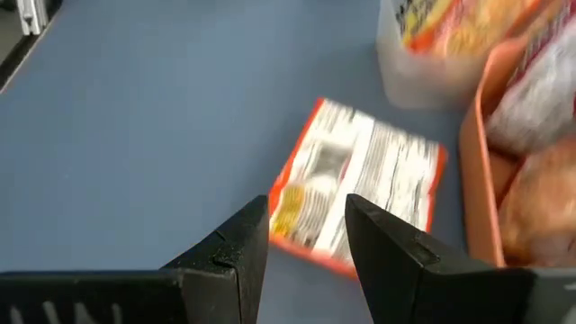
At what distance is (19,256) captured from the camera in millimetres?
211

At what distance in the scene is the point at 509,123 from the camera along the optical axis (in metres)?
0.219

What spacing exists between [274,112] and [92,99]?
0.618 ft

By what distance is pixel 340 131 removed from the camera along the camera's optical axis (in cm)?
23.0

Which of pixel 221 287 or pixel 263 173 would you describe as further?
pixel 263 173

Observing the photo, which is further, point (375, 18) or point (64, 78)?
point (375, 18)

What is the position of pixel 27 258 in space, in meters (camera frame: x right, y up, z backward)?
(-0.188, -0.071, -0.210)

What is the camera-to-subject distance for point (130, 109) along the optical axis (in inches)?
11.32

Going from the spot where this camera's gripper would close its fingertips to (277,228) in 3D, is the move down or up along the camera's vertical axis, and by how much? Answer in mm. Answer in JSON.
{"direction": "down", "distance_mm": 25}

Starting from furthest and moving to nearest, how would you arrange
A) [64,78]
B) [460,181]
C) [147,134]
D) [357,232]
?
1. [64,78]
2. [147,134]
3. [460,181]
4. [357,232]

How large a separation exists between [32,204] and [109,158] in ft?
0.214

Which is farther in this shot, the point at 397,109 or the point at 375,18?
the point at 375,18

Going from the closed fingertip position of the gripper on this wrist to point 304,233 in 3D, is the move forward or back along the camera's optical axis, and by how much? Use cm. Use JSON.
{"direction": "forward", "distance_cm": 7.9}

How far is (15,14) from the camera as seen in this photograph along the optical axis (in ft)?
1.228

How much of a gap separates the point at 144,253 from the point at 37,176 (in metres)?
0.127

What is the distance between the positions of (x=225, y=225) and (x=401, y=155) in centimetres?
17.8

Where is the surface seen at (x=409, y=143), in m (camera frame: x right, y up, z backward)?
(0.097, 0.013, -0.229)

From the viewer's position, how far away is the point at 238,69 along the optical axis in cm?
31.6

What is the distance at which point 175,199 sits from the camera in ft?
0.768

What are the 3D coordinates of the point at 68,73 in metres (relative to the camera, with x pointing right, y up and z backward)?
(-0.239, 0.096, -0.318)

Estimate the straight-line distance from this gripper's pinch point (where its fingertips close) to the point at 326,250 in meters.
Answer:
0.083

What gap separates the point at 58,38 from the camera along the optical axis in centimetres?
35.3

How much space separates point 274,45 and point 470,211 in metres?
0.259

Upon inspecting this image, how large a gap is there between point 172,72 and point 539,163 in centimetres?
32.7

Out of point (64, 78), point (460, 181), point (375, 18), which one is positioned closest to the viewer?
point (460, 181)

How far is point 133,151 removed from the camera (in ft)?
0.852

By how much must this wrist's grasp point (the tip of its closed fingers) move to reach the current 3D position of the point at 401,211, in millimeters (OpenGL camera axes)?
(68, -16, -89)
